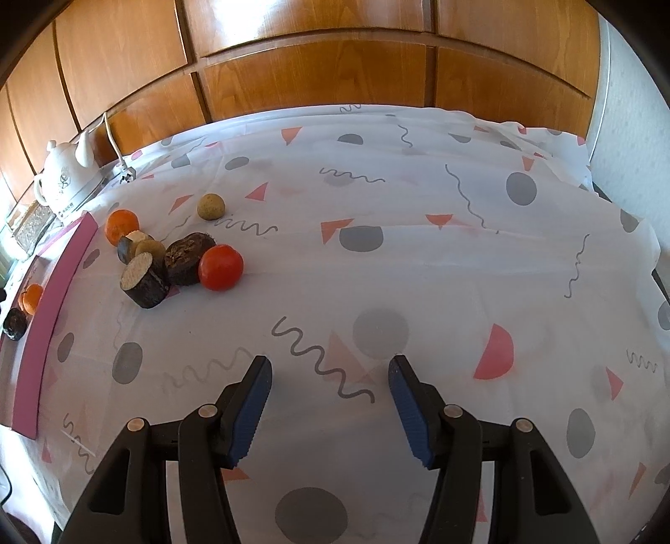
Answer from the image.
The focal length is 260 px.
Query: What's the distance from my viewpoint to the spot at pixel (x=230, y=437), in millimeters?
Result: 64
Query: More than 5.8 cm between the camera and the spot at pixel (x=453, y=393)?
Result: yes
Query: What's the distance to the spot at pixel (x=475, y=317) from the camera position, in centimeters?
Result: 13.2
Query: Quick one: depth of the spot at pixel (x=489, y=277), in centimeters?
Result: 14.7
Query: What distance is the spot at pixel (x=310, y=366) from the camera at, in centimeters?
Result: 12.7
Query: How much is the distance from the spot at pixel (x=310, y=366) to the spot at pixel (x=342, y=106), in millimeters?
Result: 385
